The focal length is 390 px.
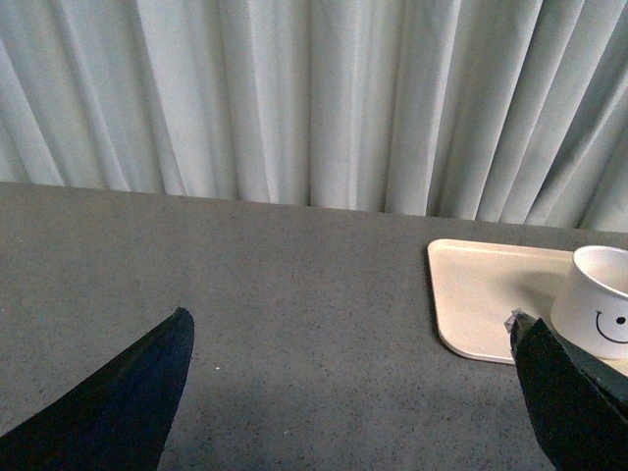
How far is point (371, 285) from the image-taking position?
1.671ft

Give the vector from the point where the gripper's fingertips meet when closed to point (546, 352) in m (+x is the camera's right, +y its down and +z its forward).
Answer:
(0.042, 0.003, -0.017)

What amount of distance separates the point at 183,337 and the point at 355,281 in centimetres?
43.1

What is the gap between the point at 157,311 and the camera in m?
0.459

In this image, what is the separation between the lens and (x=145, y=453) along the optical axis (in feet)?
0.260

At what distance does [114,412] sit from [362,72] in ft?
1.910

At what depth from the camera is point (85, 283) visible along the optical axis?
504 millimetres

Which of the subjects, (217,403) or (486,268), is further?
(486,268)

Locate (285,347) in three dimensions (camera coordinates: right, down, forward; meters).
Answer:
(-0.030, 0.112, 0.411)

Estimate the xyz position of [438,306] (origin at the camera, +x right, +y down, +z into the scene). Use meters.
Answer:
(0.150, 0.079, 0.470)

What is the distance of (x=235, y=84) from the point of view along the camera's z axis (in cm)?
59.1

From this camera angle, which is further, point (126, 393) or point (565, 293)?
point (565, 293)

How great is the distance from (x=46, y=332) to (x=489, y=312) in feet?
1.652

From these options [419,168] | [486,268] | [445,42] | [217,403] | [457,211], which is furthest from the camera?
[457,211]

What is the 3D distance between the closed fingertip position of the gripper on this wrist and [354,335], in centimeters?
34.1

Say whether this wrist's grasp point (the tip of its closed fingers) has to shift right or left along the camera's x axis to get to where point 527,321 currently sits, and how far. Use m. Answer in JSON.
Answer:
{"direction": "right", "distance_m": 0.043}

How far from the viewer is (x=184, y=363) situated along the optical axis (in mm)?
95

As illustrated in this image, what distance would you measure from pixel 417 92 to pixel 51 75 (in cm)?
58.0

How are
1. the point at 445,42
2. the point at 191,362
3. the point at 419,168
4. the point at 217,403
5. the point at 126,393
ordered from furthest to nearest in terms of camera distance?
the point at 419,168
the point at 445,42
the point at 191,362
the point at 217,403
the point at 126,393

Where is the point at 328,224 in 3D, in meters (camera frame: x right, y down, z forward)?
(0.024, -0.029, 0.658)

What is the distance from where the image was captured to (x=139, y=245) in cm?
58.7

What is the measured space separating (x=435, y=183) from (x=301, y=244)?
25.5cm

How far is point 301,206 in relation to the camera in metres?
0.711

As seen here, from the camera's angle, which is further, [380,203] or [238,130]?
[380,203]

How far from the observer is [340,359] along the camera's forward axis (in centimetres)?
39.9

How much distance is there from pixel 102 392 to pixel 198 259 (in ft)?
1.645

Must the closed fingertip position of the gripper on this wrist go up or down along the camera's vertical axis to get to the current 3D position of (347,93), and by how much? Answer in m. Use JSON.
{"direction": "up", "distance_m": 0.237}
